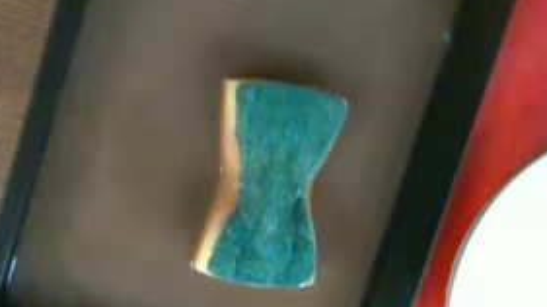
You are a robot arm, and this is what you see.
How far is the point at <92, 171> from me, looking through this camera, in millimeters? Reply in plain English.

From the viewpoint of this photo, the point at <92, 171> is 288 millimeters away.

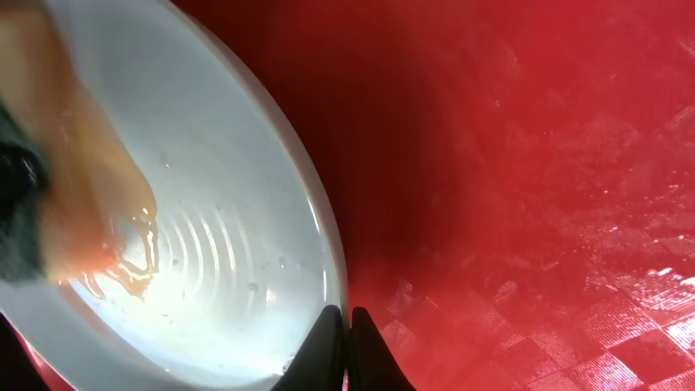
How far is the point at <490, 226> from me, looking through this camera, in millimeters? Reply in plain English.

From the viewpoint of this photo, the point at <490, 226> is 86 millimeters away.

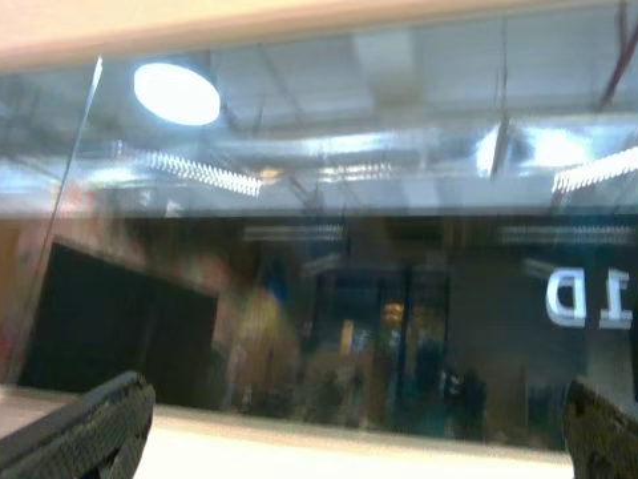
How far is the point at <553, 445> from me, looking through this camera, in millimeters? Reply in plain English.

From the viewpoint of this photo, the point at <553, 445> is 632 millimeters away.

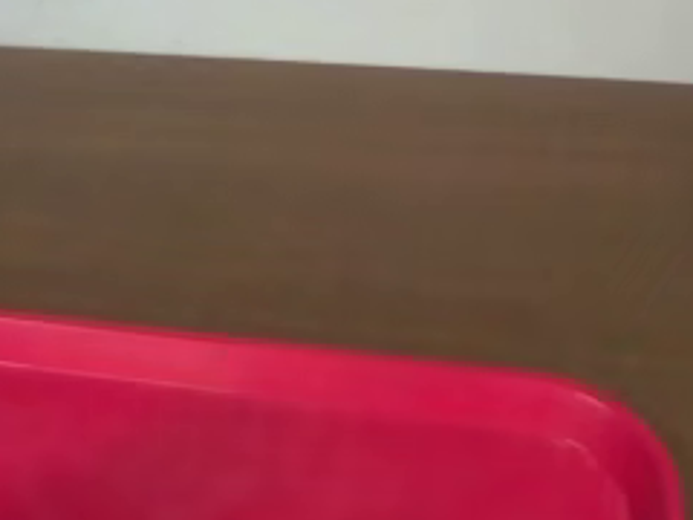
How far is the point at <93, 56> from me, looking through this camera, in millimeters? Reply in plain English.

From the viewpoint of this photo, the point at <93, 56> is 621 millimeters away.

